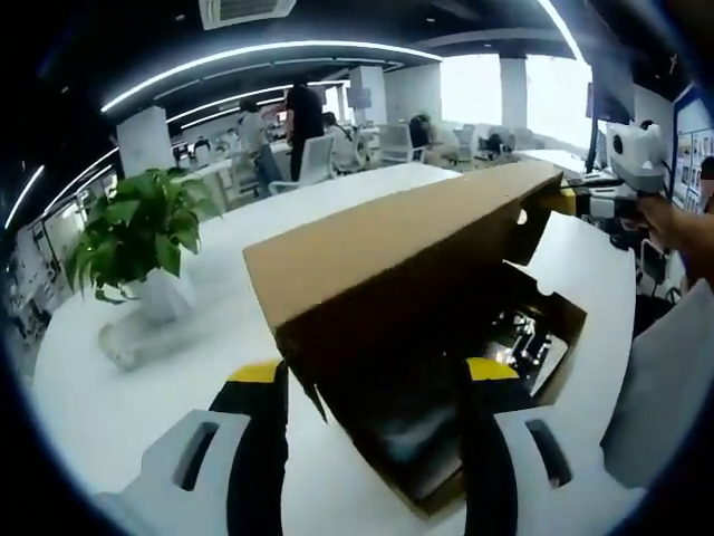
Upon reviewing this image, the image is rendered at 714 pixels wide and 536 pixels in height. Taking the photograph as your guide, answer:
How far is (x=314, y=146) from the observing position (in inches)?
64.31

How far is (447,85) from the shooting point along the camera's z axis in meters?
4.110

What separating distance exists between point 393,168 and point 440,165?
8.307 ft

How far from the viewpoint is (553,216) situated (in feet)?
1.980

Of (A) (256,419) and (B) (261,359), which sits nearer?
(A) (256,419)

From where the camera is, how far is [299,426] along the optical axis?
21.9cm

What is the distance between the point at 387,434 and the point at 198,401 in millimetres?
275

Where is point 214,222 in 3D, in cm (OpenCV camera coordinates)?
(-59.5, -14.0, 77.8)

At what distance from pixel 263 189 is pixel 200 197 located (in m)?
2.524

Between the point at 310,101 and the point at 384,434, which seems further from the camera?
the point at 310,101

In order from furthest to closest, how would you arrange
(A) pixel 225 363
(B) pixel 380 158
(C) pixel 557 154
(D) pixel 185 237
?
(B) pixel 380 158 > (C) pixel 557 154 > (D) pixel 185 237 > (A) pixel 225 363

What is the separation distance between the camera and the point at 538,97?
2781 mm

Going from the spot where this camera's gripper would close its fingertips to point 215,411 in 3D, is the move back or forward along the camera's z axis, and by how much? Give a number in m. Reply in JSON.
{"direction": "back", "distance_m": 0.065}

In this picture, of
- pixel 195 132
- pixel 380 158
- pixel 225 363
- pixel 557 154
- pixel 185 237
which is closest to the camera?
pixel 225 363

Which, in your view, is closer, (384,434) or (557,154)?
(384,434)

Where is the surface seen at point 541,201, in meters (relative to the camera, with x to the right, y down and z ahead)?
(0.200, -0.065, 0.211)

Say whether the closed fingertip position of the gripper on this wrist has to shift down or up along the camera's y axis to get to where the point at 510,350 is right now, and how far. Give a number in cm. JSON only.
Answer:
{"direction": "down", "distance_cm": 5.0}

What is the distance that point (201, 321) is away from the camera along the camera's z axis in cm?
36.3

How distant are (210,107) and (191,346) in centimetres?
668.5

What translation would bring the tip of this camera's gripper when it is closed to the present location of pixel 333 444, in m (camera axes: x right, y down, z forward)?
(-0.035, 0.156, 0.076)

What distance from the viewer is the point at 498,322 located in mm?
250

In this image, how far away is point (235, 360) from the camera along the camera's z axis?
0.296 meters

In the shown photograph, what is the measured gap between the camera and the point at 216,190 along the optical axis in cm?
251.1

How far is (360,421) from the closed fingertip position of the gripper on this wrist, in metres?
0.112

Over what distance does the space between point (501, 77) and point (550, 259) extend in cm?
512.3

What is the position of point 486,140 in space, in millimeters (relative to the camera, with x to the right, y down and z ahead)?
(2247, -2222, 3617)

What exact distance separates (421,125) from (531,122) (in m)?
2.548
